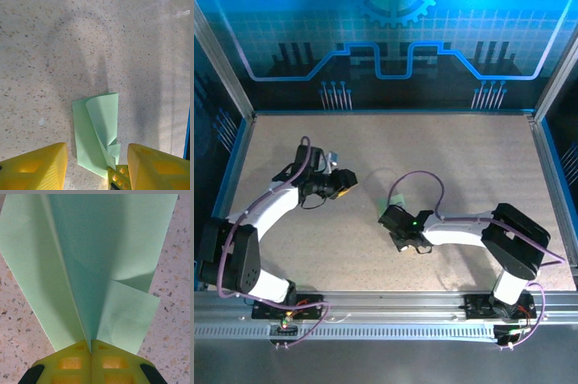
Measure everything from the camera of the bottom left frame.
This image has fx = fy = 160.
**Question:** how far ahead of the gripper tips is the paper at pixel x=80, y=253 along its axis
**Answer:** Around 2.5 centimeters

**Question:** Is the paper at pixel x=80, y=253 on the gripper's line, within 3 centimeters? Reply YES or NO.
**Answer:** NO

